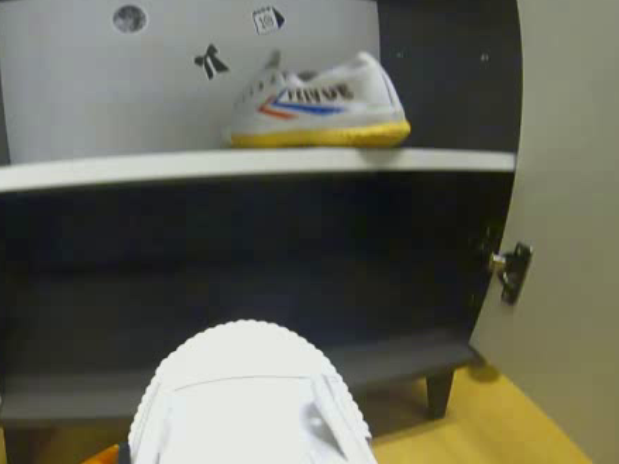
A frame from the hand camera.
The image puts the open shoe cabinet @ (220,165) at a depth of 10.1 inches.
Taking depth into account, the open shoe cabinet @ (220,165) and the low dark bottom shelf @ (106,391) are 7.9 inches apart.
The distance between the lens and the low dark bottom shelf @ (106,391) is 11.2 inches.
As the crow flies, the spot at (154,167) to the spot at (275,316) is 8.8 inches.
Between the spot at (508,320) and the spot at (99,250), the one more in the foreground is the spot at (508,320).
